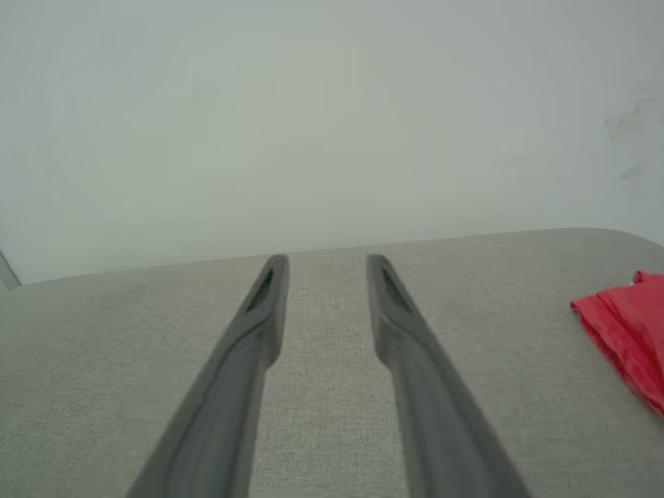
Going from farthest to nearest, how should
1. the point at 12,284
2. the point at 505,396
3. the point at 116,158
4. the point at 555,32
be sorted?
the point at 12,284 → the point at 116,158 → the point at 555,32 → the point at 505,396

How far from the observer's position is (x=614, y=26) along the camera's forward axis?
0.511 meters

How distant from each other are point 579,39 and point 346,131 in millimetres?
394

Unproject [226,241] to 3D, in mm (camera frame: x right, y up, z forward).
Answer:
(-233, 19, 743)

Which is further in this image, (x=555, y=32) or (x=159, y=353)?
(x=555, y=32)

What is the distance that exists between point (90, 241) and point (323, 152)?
0.600 m

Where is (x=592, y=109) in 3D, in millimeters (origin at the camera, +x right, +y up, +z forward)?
(437, 234, 565)

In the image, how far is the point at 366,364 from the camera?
28.8cm

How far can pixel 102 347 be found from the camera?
36.2cm

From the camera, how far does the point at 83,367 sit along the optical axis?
0.337m

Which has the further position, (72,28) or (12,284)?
(12,284)

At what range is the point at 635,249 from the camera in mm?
419

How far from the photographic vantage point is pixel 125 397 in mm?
292

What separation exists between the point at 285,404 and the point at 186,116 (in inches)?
23.00

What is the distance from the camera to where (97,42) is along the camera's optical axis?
0.597m

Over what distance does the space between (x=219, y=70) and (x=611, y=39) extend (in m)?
0.647

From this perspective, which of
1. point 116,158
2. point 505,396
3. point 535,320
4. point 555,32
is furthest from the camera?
point 116,158

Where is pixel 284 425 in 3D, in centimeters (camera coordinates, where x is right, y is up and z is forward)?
(-3.5, -12.9, 24.9)

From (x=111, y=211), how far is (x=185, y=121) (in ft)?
0.948

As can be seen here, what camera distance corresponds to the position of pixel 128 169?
698 millimetres

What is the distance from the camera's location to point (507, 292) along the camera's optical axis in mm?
356

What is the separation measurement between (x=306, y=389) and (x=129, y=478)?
0.136 m

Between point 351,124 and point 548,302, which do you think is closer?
point 548,302
